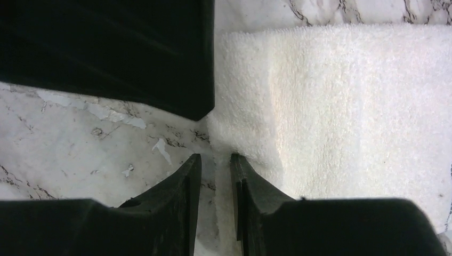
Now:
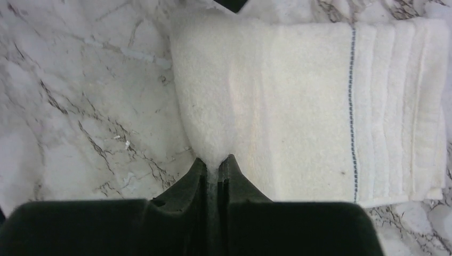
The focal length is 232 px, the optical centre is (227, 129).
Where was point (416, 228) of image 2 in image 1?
out of view
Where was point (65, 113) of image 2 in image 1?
out of view
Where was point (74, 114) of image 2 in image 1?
out of view
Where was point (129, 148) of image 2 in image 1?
hidden
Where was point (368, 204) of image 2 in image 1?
out of view
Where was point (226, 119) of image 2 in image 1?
hidden
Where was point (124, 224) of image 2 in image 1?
on the gripper
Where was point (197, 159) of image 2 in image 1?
on the gripper
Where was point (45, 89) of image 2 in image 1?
out of view
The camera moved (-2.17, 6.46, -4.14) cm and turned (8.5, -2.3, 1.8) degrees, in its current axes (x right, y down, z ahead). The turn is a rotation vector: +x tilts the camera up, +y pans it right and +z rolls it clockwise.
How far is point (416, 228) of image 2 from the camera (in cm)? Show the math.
Match in image 1: out of view, so can't triangulate
Estimated depth ≈ 21.3 cm
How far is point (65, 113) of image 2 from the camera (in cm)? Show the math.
Match in image 1: out of view, so can't triangulate
Estimated depth ≈ 17.3 cm
